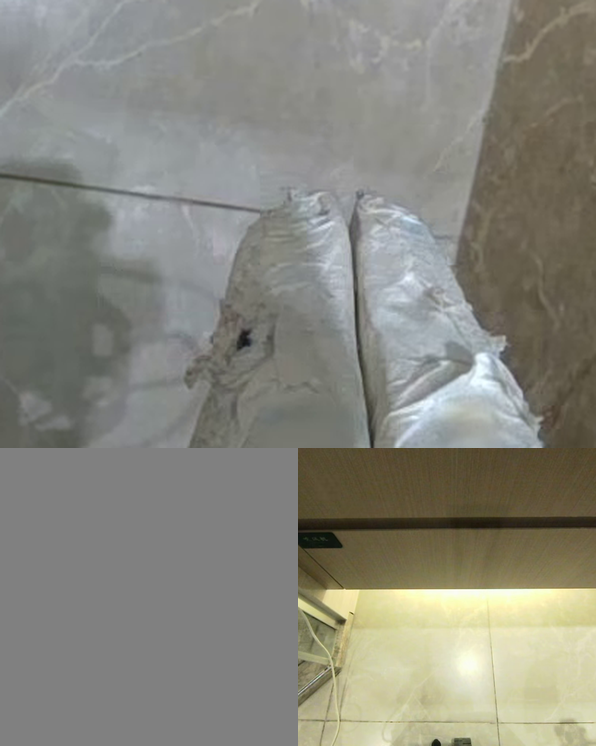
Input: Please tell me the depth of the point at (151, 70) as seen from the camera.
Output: 663 millimeters
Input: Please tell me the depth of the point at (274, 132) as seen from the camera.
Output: 702 millimeters
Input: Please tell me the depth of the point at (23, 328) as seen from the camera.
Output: 669 millimeters
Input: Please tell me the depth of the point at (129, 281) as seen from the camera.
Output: 688 millimeters
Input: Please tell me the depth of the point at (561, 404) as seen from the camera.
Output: 614 millimeters
